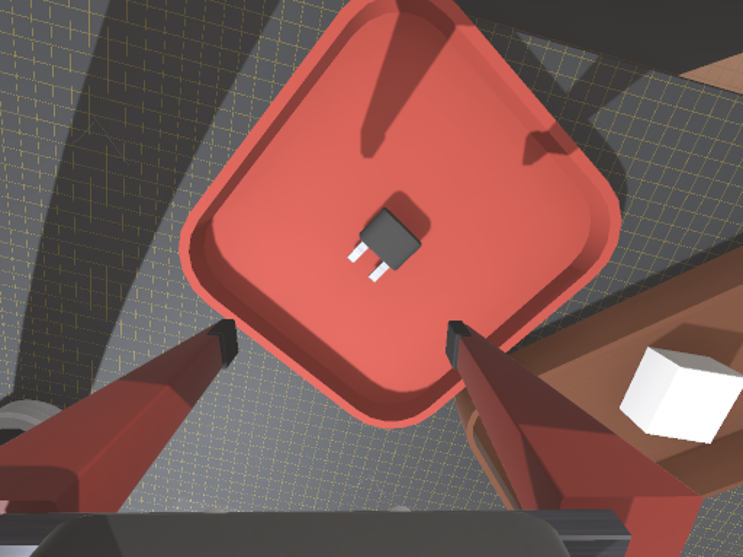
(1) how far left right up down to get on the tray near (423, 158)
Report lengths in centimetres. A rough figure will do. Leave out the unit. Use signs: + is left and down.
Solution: [-5, -8]
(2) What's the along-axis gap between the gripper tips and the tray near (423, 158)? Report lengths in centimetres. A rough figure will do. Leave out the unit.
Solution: 11
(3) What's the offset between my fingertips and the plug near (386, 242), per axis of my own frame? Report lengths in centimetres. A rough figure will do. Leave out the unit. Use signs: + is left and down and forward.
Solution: [-3, -3, 9]
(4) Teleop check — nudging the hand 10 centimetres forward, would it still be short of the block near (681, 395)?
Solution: no
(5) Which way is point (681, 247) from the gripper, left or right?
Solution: right
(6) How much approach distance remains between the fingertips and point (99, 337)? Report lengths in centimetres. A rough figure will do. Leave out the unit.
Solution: 12
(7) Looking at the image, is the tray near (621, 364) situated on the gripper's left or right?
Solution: right
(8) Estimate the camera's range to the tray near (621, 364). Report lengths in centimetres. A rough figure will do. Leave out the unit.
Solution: 28
